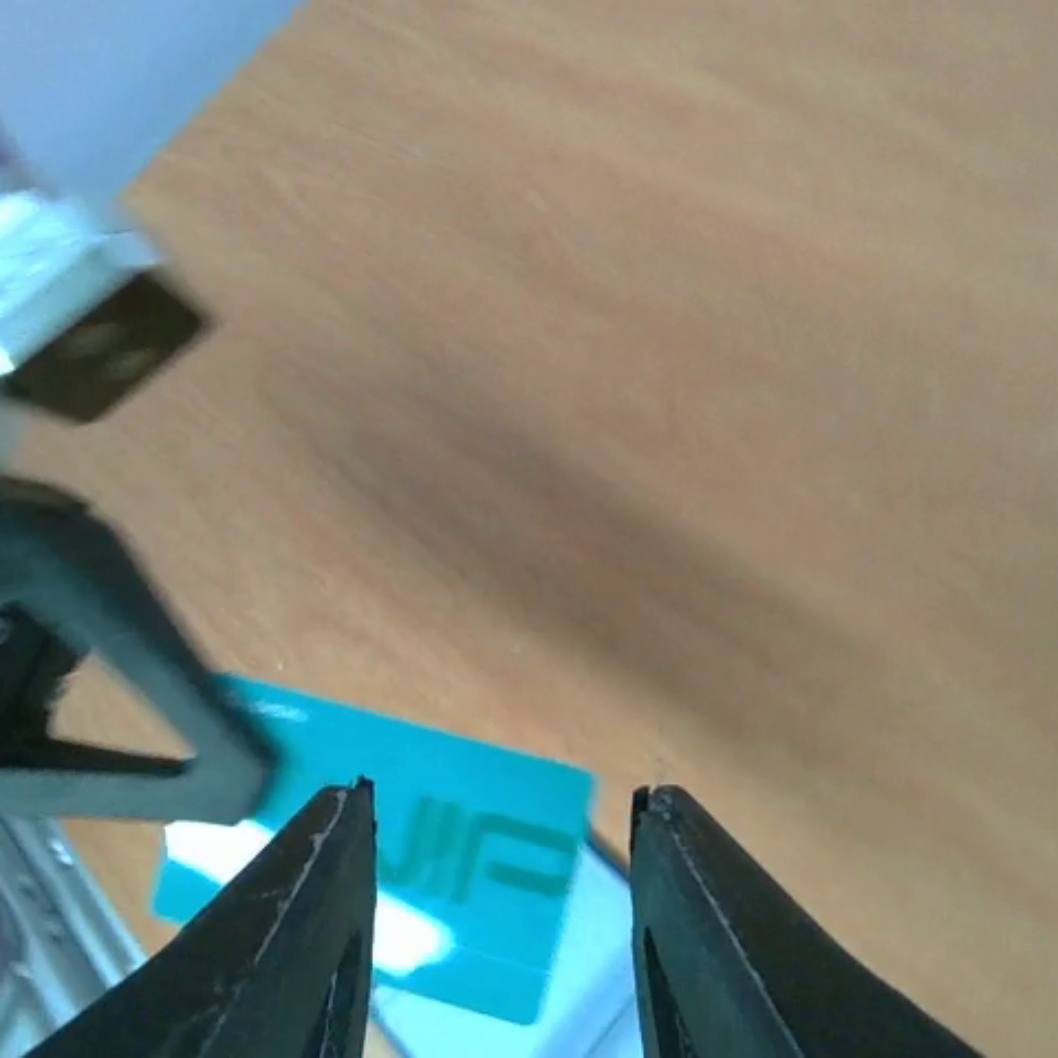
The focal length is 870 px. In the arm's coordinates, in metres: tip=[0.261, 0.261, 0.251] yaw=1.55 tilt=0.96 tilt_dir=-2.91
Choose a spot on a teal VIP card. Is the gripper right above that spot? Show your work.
Teal VIP card: pixel (486, 827)
Where the gripper would land: (733, 917)
Error right in the image ≈ -0.032 m
Error up in the image ≈ 0.011 m
Image right, in the arm's axes = (cos(yaw), sin(yaw)) = (cos(1.55), sin(1.55)) = (0.021, 1.000)
Image up, in the arm's axes = (-sin(yaw), cos(yaw)) = (-1.000, 0.021)
Move = error right × image right + error up × image up = -0.032 × (0.021, 1.000) + 0.011 × (-1.000, 0.021) = (-0.012, -0.032) m
Target = tip + move = (0.261, 0.261) + (-0.012, -0.032) = (0.249, 0.229) m
Distance to move = √((-0.012)² + (-0.032)²) = 0.034 m
Lined up (within 0.02 m)? 0.034 ≥ 0.02, so no
